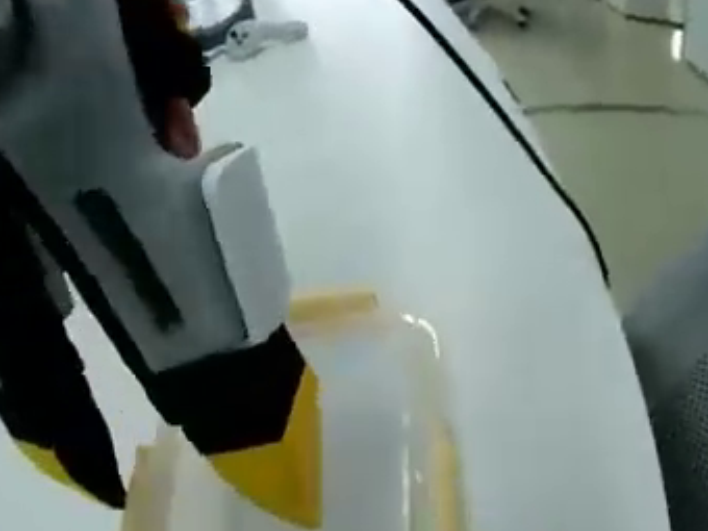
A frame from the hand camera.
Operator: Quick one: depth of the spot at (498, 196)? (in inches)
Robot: around 11.8 in
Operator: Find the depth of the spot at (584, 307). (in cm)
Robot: around 22.7 cm
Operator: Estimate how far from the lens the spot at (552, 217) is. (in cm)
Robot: around 27.6 cm
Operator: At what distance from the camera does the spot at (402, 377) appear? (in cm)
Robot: around 22.3 cm
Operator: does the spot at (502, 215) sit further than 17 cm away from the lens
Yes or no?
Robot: yes
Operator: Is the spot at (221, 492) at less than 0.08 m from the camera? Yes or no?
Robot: no
